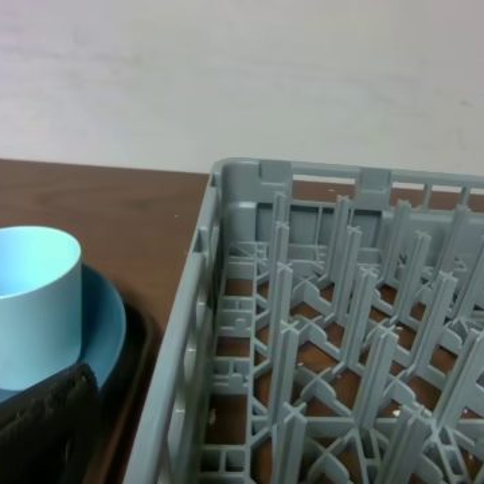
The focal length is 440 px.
how far forward along the gripper's pointing direction is the plate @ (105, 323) relative to the finger tips
A: 12.1 cm
B: 34.1 cm
C: 24.2 cm
D: 17.1 cm
-> D
side-to-side offset of the light-blue cup from fingertips
A: left: 15.5 cm
B: right: 15.5 cm
-> A
Sideways distance, fingertips to the plate?
A: left: 13.2 cm
B: right: 13.2 cm
-> A
From the tips of the fingers, how far forward along the approach axis is the light-blue cup?
A: 6.0 cm
B: 12.0 cm
-> B
